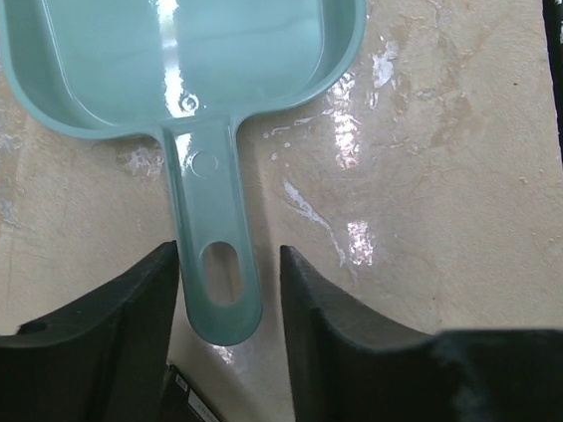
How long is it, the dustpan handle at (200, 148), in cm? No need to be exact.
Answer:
8
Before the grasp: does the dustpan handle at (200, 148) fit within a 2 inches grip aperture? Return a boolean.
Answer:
True
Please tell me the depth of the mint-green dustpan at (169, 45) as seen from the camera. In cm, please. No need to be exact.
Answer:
17
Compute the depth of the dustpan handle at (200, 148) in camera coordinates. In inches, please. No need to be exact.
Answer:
6
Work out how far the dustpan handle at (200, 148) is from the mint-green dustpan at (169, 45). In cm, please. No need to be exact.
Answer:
6
